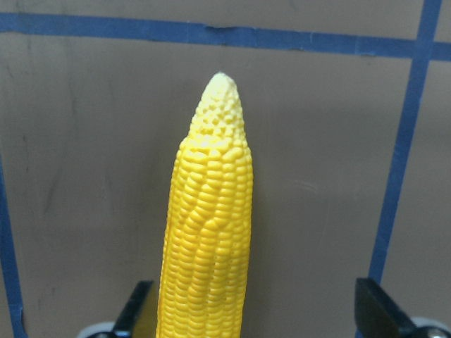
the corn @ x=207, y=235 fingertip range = 3.5 cm
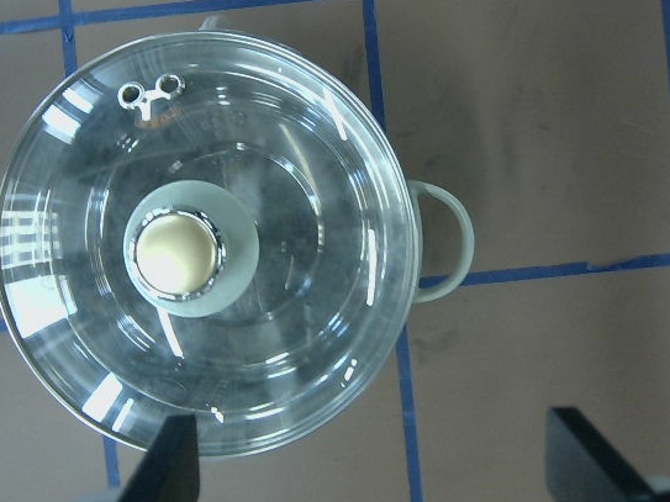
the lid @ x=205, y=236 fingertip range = 13.5 cm
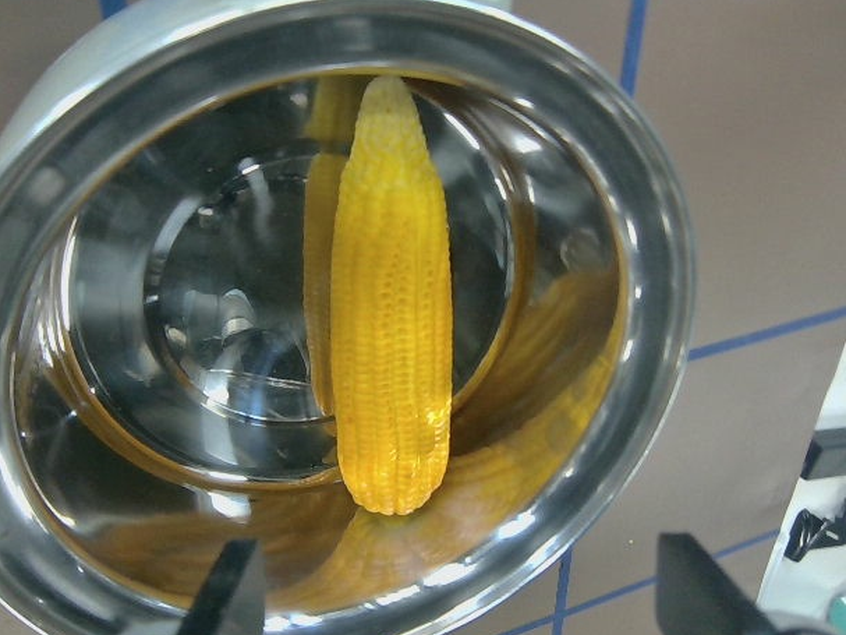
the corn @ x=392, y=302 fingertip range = 9.7 cm
